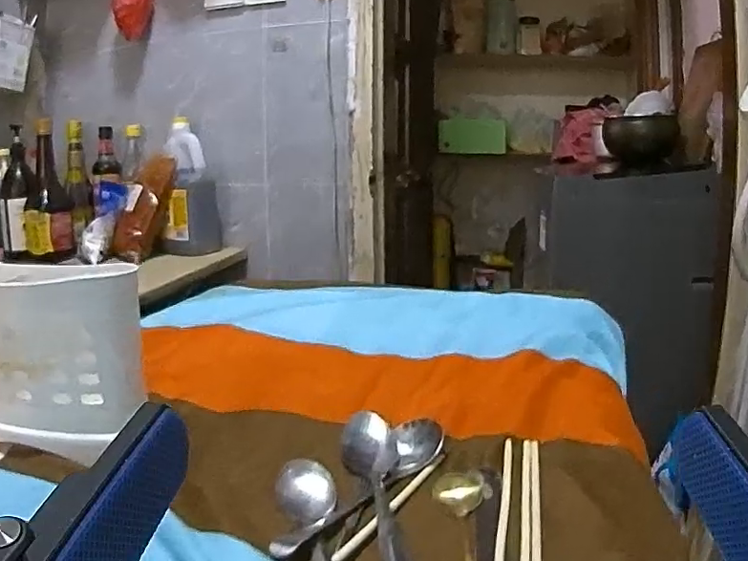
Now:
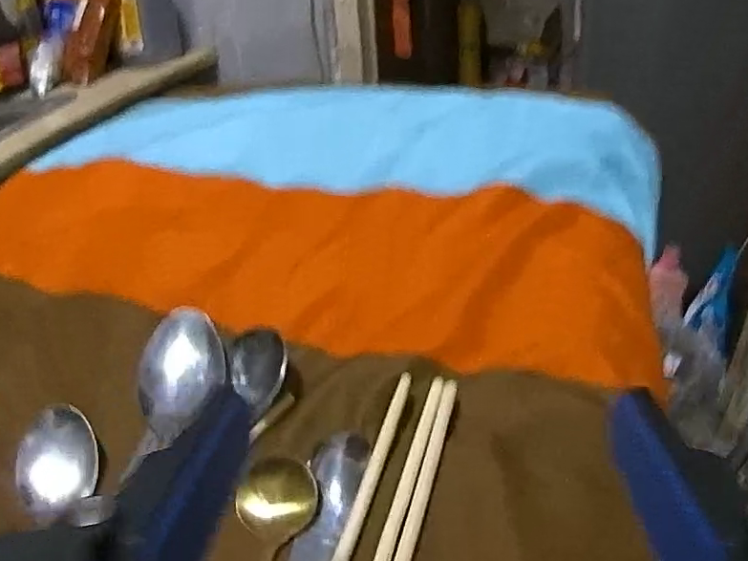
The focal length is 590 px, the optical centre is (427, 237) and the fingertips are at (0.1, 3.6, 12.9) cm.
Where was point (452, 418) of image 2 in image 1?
[539, 456]
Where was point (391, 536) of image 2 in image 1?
[526, 507]
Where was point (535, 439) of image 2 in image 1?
[584, 465]
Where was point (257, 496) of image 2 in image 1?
[448, 490]
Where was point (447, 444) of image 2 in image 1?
[540, 467]
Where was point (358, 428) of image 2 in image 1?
[488, 465]
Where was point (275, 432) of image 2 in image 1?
[439, 470]
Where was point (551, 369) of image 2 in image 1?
[583, 438]
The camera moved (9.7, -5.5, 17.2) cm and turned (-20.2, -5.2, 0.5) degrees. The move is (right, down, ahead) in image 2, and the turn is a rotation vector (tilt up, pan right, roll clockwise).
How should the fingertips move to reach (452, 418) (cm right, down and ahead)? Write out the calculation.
Same point in image 1: (539, 456)
Lens distortion: too large to triangulate
Estimated depth ~ 21.0 cm
Right of the camera ~ 0.9 cm
Down from the camera ~ 6.7 cm
Offset = (right, down, depth) - fingertips = (0.9, 6.7, 21.0) - (0.1, 3.6, 12.9) = (0.8, 3.1, 8.1) cm
Between the fingers? no
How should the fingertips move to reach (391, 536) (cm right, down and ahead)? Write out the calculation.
Same point in image 1: (526, 507)
Lens distortion: large, but it has little effect on this depth
With the camera's turn undone = (526, 507) rotated by (20.2, 5.2, -0.5) degrees = (572, 284)
Disparity in y = 284 - 536 = -252 px
Pixels from centre = 284 - 237 = 47 px
Depth = (focal length * move down - pixels from centre * move ahead) / disparity = (590 * (-5.5) - 47 * 17.2) / (-252) = (-3245 - 808.4) / (-252) = -4053.4 / (-252) = 16.1 cm
Right of the camera ~ -1.1 cm
Down from the camera ~ 9.0 cm
Offset = (right, down, depth) - fingertips = (-1.1, 9.0, 16.1) - (0.1, 3.6, 12.9) = (-1.2, 5.4, 3.2) cm
Between the fingers? no
